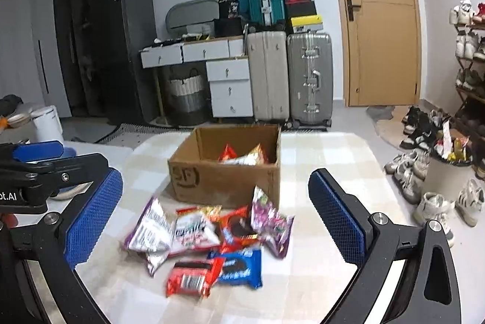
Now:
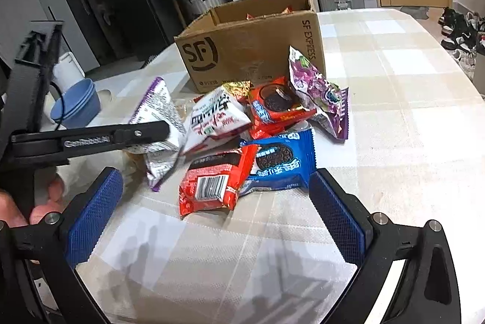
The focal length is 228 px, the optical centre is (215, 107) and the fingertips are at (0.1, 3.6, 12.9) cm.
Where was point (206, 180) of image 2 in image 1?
[189, 277]
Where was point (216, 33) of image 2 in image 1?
[201, 166]
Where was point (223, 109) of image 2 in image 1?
[201, 232]
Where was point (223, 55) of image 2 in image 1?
[203, 181]
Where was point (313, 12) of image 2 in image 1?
[277, 165]
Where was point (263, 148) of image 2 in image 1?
[227, 259]
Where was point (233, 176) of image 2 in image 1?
[208, 277]
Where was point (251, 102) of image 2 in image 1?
[221, 227]
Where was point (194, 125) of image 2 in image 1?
[178, 235]
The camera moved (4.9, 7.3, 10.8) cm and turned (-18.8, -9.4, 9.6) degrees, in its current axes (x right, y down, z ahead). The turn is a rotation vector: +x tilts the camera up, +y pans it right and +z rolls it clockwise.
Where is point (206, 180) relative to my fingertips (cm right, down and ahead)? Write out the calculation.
Match in image 1: (189, 277)
Lens distortion: large, but it mostly cancels out here
Without the rotation = (189, 277) rotated by (18.8, 9.4, -9.6) degrees = (246, 180)
Shift in x = 246 − 206 = 40 px
Pixels from centre = 246 − 215 = 31 px
Depth = (focal length × move right − pixels from centre × move ahead) ÷ shift = (228 × 4.9 − 31 × 10.8) ÷ 40 = (1117.2 − 334.8) ÷ 40 = 782.4 ÷ 40 = 19.6 cm
Right of the camera ≈ -0.9 cm
Down from the camera ≈ 6.5 cm
From the fingertips = (right, down, depth) − fingertips = (-0.9, 6.5, 19.6) − (0.1, 3.6, 12.9) = (-1.0, 2.9, 6.7) cm
Would closing now pinch that exact spot? no
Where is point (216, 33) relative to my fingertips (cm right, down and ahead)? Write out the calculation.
Match in image 1: (201, 166)
Lens distortion: too large to triangulate
Estimated depth ≈ 30.6 cm
Right of the camera ≈ 0.1 cm
Down from the camera ≈ -10.3 cm
From the fingertips = (right, down, depth) − fingertips = (0.1, -10.3, 30.6) − (0.1, 3.6, 12.9) = (0.0, -13.9, 17.7) cm
Would closing now pinch that exact spot? no
